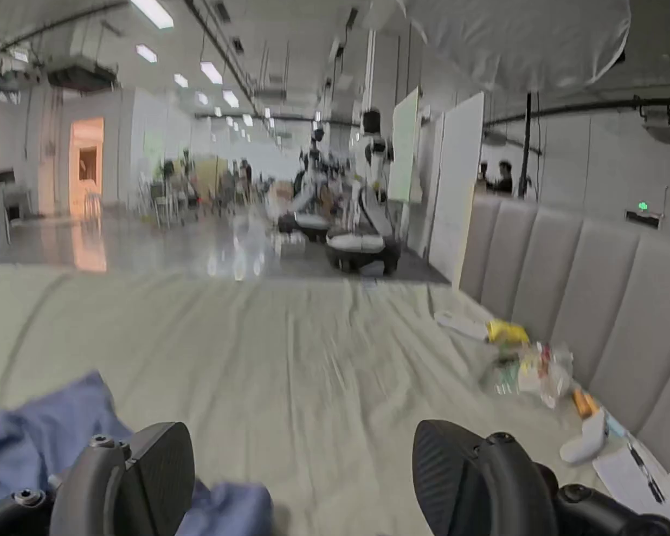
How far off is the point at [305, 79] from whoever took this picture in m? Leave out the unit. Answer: 6.90
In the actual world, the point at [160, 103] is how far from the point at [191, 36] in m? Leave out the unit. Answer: 1.83
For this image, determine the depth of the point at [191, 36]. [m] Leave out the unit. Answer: 5.08
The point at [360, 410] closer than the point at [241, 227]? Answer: Yep
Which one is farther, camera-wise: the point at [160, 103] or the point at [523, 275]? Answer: point at [160, 103]
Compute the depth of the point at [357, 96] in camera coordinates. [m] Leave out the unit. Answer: 6.87
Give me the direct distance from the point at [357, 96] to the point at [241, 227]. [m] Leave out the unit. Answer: 4.53
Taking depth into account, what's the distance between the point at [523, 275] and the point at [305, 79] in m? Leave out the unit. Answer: 7.90
